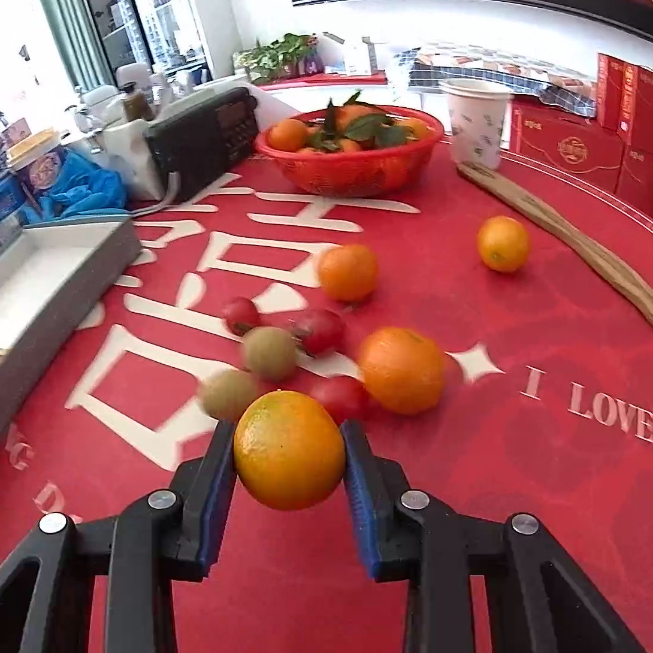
Input: After mirroring the image top-to-bottom, is the black radio on the right or left side?
Output: left
Input: If y grows downward from the top of the photo, does the black radio have a smaller y than the red cherry tomato @ (317, 329)?
Output: yes
Input: If someone at the camera is told to take the leftmost of the two, which do they pick, the black radio or the red cherry tomato @ (317, 329)?
Output: the black radio
Input: Suppose someone insists the black radio is not farther from the camera than the orange @ (287, 443). Are they wrong or right?
Output: wrong
Input: From one position equally far from both, which of the black radio or the red cherry tomato @ (317, 329) would still fit entirely in the frame at a tighter zoom?
Output: the red cherry tomato
Input: Should the robot plan a wider path for the orange @ (287, 443) than for the black radio?
Output: no
